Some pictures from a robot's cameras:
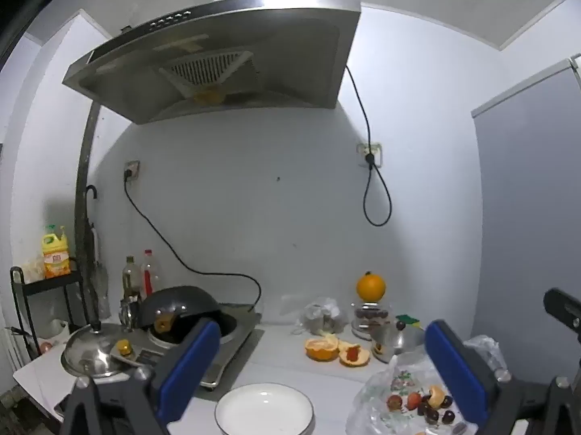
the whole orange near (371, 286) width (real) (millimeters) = 94
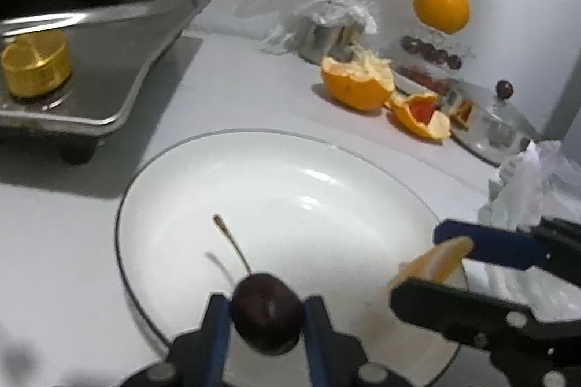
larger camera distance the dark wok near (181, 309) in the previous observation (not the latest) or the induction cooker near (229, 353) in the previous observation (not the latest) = dark wok
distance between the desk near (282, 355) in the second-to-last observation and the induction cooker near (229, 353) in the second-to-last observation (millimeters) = 198
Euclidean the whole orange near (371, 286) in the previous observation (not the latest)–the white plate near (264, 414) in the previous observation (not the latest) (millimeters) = 489
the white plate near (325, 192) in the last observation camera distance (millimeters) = 234
